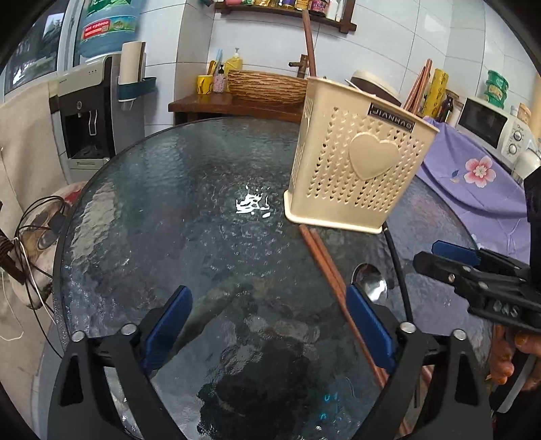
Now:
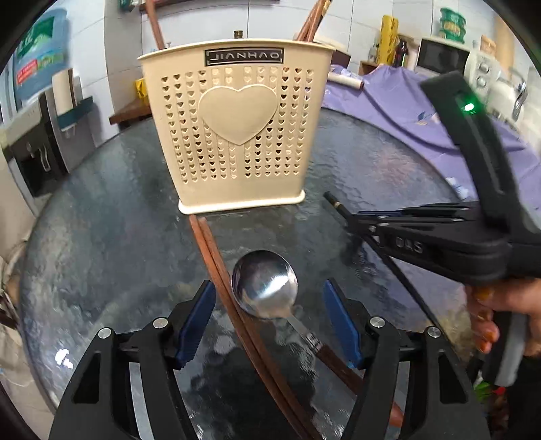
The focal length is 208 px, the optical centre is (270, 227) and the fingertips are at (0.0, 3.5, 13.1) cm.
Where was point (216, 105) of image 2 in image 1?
[362, 146]
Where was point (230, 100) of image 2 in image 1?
[372, 146]
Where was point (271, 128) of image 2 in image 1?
[386, 174]
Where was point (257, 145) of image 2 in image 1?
[372, 184]
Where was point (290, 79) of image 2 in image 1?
[411, 144]
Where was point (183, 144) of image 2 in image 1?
[324, 165]
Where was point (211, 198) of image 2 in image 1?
[319, 214]
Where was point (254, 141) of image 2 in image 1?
[372, 181]
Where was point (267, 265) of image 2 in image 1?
[372, 278]
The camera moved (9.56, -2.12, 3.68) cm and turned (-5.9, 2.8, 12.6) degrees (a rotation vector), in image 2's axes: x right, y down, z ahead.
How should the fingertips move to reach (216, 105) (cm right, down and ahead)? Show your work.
Same point in image 1: (362, 146)
Lens distortion: too large to triangulate
Depth by eye ≈ 12.6 cm
Right of the camera ≈ -3.9 cm
Down from the camera ≈ -8.8 cm
Offset = (right, down, depth) - fingertips = (-3.9, -8.8, 12.6) - (0.0, 3.5, 13.1) = (-3.9, -12.3, -0.5) cm
Between the fingers? no
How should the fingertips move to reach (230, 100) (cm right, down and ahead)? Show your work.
Same point in image 1: (372, 146)
Lens distortion: too large to triangulate
Depth by eye ≈ 12.5 cm
Right of the camera ≈ -2.9 cm
Down from the camera ≈ -9.0 cm
Offset = (right, down, depth) - fingertips = (-2.9, -9.0, 12.5) - (0.0, 3.5, 13.1) = (-2.9, -12.5, -0.6) cm
Between the fingers? no
